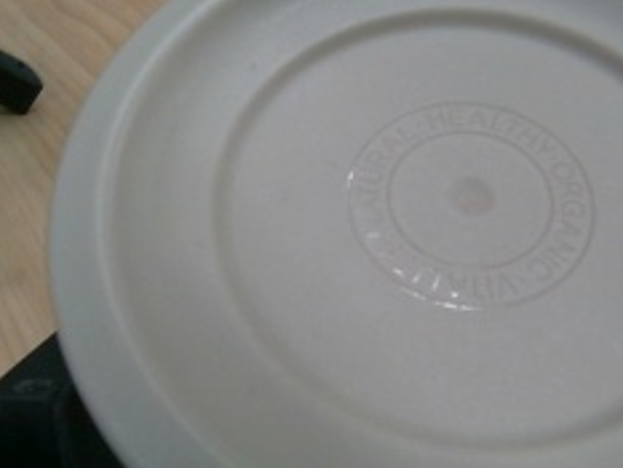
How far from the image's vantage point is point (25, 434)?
0.215 ft

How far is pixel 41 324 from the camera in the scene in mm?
220

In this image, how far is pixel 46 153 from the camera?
272 millimetres

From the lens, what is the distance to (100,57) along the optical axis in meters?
0.311

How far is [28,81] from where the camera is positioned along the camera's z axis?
273 mm

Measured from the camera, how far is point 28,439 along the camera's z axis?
66 millimetres

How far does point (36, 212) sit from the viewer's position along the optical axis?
0.828 ft

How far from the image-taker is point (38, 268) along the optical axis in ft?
0.773
